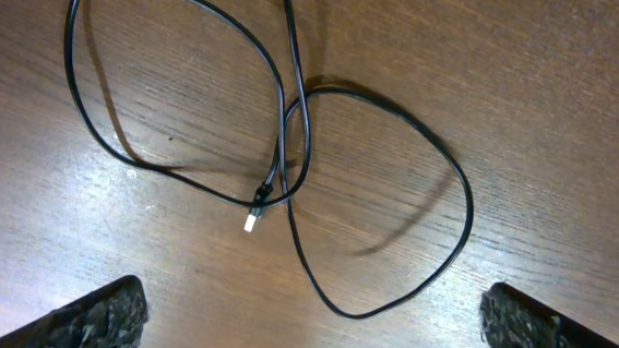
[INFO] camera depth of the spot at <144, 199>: 23.5 centimetres.
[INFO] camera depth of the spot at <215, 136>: 20.7 centimetres.
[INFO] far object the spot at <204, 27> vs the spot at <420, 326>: The spot at <420, 326>.
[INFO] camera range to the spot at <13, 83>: 21.1 centimetres.
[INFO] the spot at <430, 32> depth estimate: 16.4 centimetres.
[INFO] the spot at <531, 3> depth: 15.3 centimetres.
